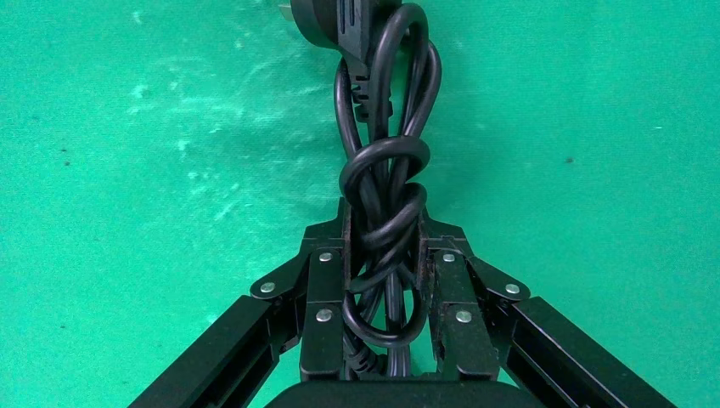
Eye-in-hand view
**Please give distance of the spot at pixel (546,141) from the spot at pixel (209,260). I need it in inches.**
Approx. 6.7 inches

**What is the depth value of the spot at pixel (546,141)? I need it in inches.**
Approx. 6.5 inches

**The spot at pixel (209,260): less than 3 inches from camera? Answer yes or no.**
No

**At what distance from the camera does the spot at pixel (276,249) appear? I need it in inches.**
Approx. 7.2 inches

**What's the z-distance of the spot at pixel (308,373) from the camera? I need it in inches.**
Approx. 3.1 inches

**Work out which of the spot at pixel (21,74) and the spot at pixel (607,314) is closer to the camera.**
The spot at pixel (21,74)

